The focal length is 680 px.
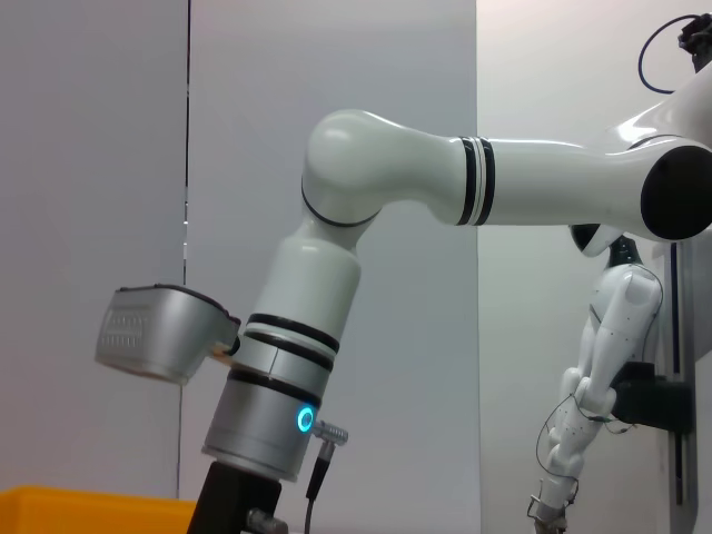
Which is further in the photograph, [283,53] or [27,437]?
[283,53]

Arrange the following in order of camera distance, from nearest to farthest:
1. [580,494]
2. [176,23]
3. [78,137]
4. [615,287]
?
[78,137], [176,23], [615,287], [580,494]

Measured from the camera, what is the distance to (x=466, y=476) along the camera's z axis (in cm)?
83.5

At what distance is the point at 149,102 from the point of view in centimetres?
86.9

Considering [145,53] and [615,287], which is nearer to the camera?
[145,53]

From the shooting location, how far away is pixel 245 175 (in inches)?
36.75

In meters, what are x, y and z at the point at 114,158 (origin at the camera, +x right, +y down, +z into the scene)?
(-0.274, -0.131, 0.797)

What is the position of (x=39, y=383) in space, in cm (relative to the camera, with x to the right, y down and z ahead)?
(-30.5, 11.2, 67.6)

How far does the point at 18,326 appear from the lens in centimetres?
65.1

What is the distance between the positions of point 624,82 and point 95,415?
8.953ft

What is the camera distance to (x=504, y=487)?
8.114 feet

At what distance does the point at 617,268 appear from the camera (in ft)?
6.522

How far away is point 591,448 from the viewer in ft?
7.601

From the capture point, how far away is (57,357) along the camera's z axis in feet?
2.296

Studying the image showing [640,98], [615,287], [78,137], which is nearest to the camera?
[78,137]

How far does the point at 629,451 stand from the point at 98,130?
208.6 centimetres

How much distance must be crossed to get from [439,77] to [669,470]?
1.528 meters

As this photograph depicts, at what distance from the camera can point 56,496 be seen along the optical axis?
23.16 inches

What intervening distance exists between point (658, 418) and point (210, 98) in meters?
1.545

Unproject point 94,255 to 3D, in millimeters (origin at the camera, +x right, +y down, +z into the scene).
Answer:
(-283, -17, 758)

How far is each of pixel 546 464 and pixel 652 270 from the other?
2.282 feet

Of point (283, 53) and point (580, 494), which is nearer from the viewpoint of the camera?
point (283, 53)

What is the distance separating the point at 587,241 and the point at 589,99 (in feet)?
3.556
